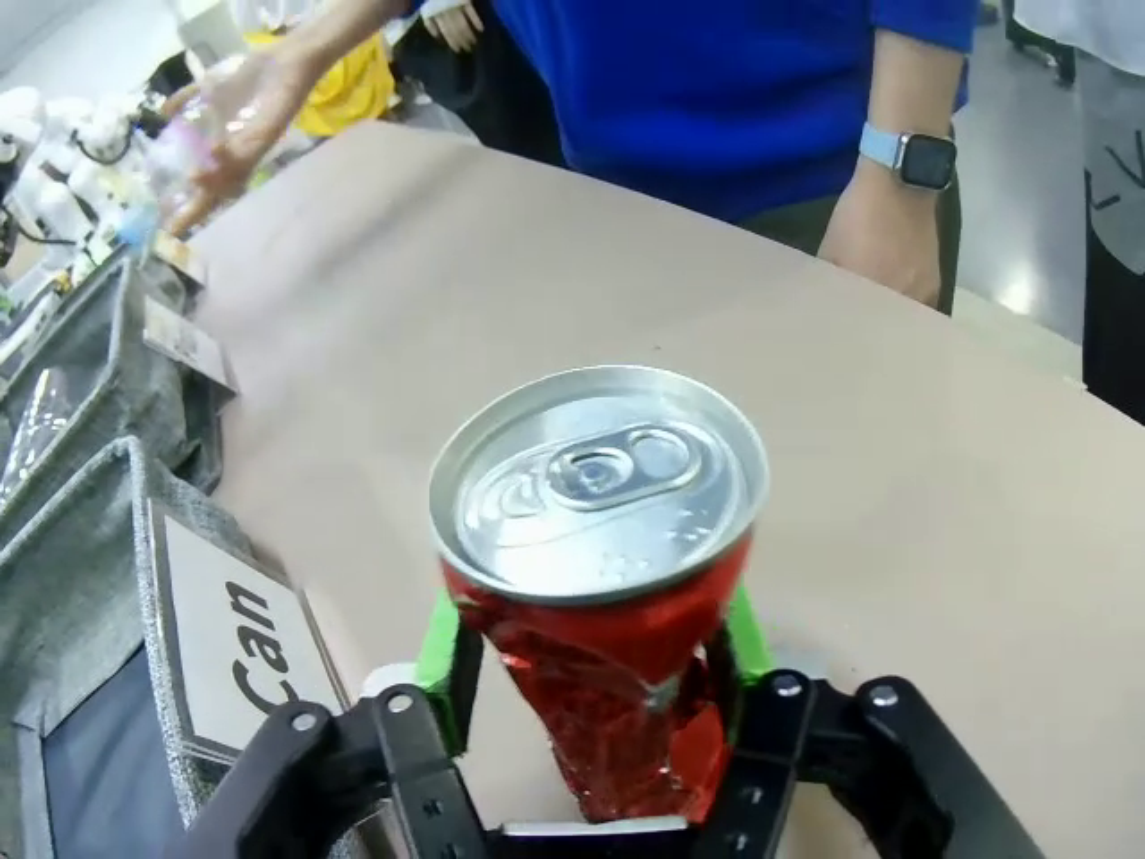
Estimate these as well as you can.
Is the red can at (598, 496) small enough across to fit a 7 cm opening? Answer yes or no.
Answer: yes
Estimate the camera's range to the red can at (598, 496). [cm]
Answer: around 9.3 cm
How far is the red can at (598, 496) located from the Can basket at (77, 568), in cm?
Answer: around 33.6 cm
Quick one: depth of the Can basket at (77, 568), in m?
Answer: around 0.276 m
